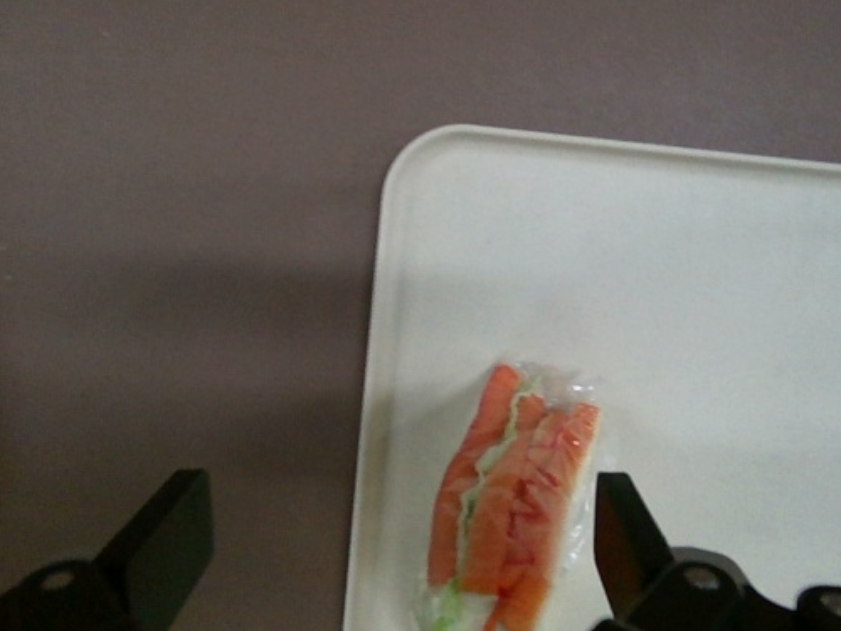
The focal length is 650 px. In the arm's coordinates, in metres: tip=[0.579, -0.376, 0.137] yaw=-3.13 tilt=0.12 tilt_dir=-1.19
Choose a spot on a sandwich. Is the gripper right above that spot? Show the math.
Sandwich: at (512, 519)
Going straight down, the gripper lands at: (441, 370)
Error right in the image ≈ 0.029 m
Error up in the image ≈ -0.035 m
Image right, in the arm's axes = (cos(yaw), sin(yaw)) = (cos(-3.13), sin(-3.13)) = (-1.000, -0.012)
Image up, in the arm's axes = (-sin(yaw), cos(yaw)) = (0.012, -1.000)
Move = error right * image right + error up * image up = 0.029 * (-1.000, -0.012) + (-0.035) * (0.012, -1.000) = (-0.029, 0.035) m
Target = tip + move = (0.579, -0.376) + (-0.029, 0.035) = (0.550, -0.341) m
Distance to move = sqrt((-0.029)^2 + 0.035^2) = 0.045 m
Lined up (within 0.02 m)? 0.045 >= 0.02, so no
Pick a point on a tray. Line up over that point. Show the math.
Tray: at (722, 298)
Going straight down, the gripper lands at: (441, 370)
Error right in the image ≈ 0.125 m
Error up in the image ≈ 0.033 m
Image right, in the arm's axes = (cos(yaw), sin(yaw)) = (cos(-3.13), sin(-3.13)) = (-1.000, -0.012)
Image up, in the arm's axes = (-sin(yaw), cos(yaw)) = (0.012, -1.000)
Move = error right * image right + error up * image up = 0.125 * (-1.000, -0.012) + 0.033 * (0.012, -1.000) = (-0.125, -0.035) m
Target = tip + move = (0.579, -0.376) + (-0.125, -0.035) = (0.454, -0.411) m
Distance to move = sqrt((-0.125)^2 + (-0.035)^2) = 0.130 m
Already lined up (within 0.02 m)? 0.130 >= 0.02, so no
